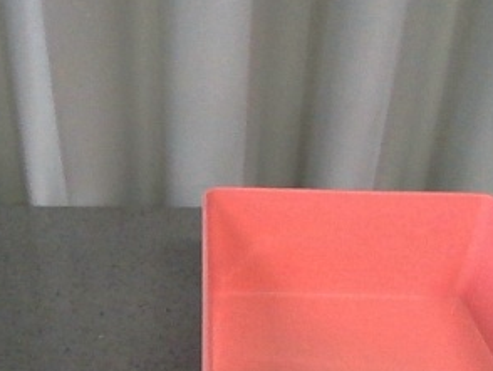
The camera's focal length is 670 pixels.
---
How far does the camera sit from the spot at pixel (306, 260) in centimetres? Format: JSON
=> {"estimate_cm": 59.3}
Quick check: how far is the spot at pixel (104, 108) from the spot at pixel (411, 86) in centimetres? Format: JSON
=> {"estimate_cm": 31.7}
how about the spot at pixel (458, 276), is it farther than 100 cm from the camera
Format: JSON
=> {"estimate": false}
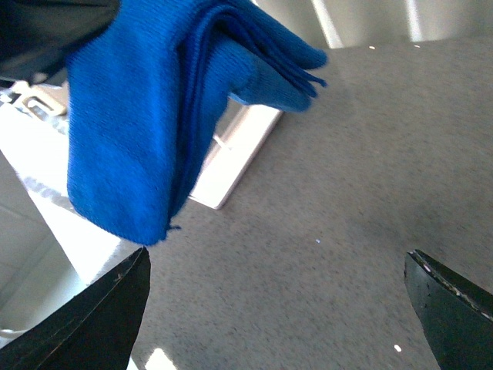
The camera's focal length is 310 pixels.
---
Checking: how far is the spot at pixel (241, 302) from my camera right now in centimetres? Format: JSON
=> {"estimate_cm": 41.2}
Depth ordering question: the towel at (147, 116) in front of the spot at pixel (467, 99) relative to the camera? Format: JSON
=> {"estimate": true}
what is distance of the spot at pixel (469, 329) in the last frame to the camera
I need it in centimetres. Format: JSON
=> {"estimate_cm": 7.4}
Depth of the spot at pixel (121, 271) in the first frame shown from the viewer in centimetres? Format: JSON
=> {"estimate_cm": 62.7}
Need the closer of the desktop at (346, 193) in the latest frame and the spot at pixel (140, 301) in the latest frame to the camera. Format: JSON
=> {"estimate": "spot at pixel (140, 301) in the latest frame"}
